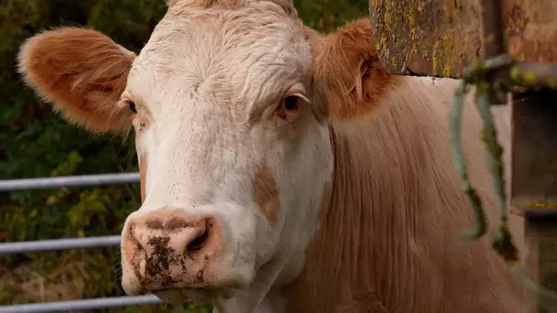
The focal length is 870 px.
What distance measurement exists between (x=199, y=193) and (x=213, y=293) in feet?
0.95

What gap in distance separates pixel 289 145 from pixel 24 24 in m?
4.95

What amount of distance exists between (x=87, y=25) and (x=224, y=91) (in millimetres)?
4894

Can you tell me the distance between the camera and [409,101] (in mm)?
3338

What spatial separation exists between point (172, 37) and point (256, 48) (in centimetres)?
27

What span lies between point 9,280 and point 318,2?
3.21m

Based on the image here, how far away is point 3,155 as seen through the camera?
25.6 feet

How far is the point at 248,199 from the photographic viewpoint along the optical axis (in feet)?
8.37

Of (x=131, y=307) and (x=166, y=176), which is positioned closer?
(x=166, y=176)

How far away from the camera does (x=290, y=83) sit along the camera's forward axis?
2.77m

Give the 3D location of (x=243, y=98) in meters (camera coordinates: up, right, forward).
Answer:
(0.17, -0.11, 2.61)

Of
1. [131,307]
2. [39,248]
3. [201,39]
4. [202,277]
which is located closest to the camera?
[202,277]

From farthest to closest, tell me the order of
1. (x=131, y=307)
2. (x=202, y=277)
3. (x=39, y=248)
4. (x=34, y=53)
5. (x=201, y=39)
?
(x=131, y=307)
(x=39, y=248)
(x=34, y=53)
(x=201, y=39)
(x=202, y=277)

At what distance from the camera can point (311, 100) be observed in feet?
9.66

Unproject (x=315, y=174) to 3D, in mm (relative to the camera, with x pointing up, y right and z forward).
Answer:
(-61, 127, 2982)

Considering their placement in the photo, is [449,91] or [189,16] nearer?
[189,16]

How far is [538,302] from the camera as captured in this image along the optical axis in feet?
4.33

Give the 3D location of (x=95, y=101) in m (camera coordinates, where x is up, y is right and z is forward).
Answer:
(0.21, -0.70, 3.33)

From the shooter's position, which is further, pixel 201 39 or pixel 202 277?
pixel 201 39

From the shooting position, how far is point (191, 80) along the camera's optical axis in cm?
261

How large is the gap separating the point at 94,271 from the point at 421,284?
3968mm

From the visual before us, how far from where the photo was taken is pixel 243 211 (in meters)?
2.49

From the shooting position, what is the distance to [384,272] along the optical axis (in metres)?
3.22
